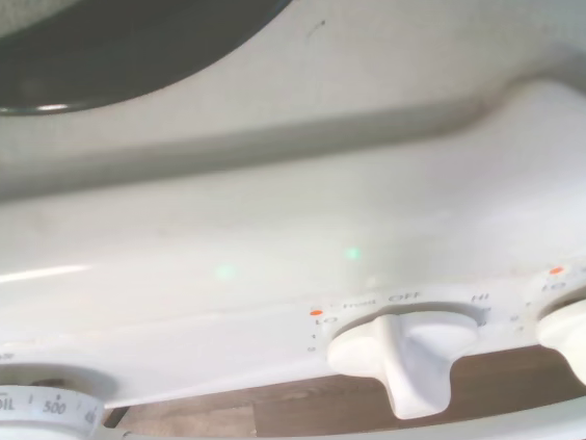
**Question:** Distance from camera: which is greater, the knob at pixel (406, 357) or the point at (177, 251)?
**Answer:** the knob at pixel (406, 357)

**Question:** What's the depth to the point at (337, 365)? No need to be exact. Spell it out.
**Answer:** two hundred eleven millimetres

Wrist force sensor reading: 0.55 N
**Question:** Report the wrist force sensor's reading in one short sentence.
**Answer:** The wrist force sensor reads 0.55 N.

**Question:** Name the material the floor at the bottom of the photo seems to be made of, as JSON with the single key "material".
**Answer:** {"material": "wood"}

**Question:** Report the depth value at the point at (464, 312). No need to be exact. Spell it out.
**Answer:** one hundred ninety-seven millimetres

**Question:** If I drew a straight line from the point at (320, 227) to the knob at pixel (406, 357), how long would it be? No need to be exact. Spell it out.
**Answer:** fifty-seven millimetres

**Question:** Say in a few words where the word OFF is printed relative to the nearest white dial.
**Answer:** just above the dial

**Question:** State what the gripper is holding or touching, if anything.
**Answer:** No gripper is visible in the photo, and nothing is seen being held or touched.

